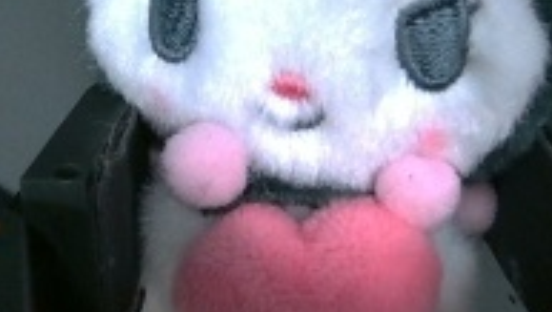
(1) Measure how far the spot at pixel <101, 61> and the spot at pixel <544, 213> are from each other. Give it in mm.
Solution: about 57 mm
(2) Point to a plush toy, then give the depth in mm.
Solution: <307, 41>, 64 mm
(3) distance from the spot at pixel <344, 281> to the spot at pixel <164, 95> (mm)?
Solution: about 28 mm
